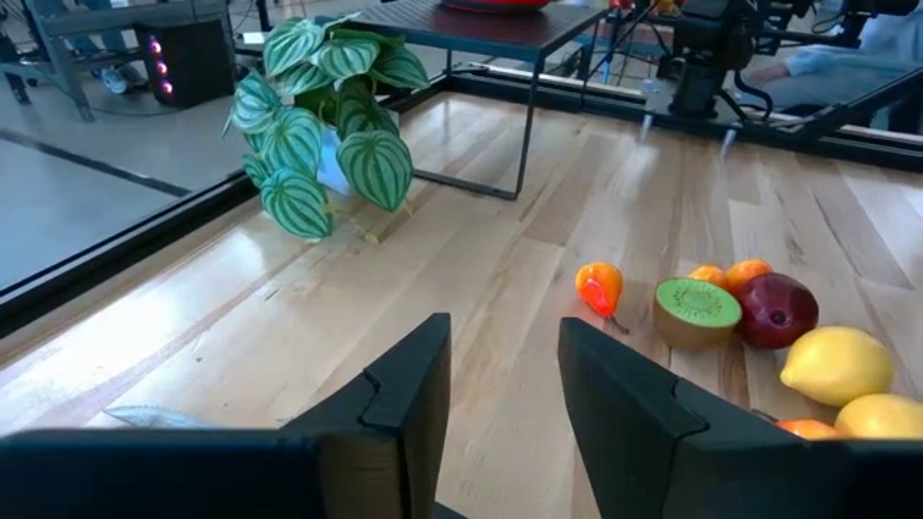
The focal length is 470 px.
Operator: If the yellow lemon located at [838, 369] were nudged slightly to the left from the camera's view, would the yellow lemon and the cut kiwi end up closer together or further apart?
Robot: closer together
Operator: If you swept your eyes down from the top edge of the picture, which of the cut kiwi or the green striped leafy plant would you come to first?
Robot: the green striped leafy plant
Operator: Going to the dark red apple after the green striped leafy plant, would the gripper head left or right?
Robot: right
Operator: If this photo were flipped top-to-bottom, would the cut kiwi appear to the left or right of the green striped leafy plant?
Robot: right
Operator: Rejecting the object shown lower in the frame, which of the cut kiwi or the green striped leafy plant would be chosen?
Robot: the green striped leafy plant
